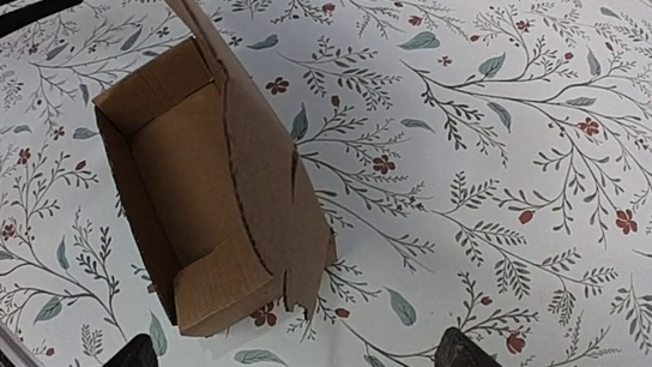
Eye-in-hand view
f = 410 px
Which direction in the image, down or up, should the paper box at column 191, row 208 be moved toward the floral table cover at column 452, row 36?
Answer:
up
Is the claw right of the floral table cover at column 452, row 36? Yes or no?
Answer:
no
With the floral table cover at column 452, row 36 as the reference, is the paper box at column 191, row 208 to its left or right in the image?
Answer:
left
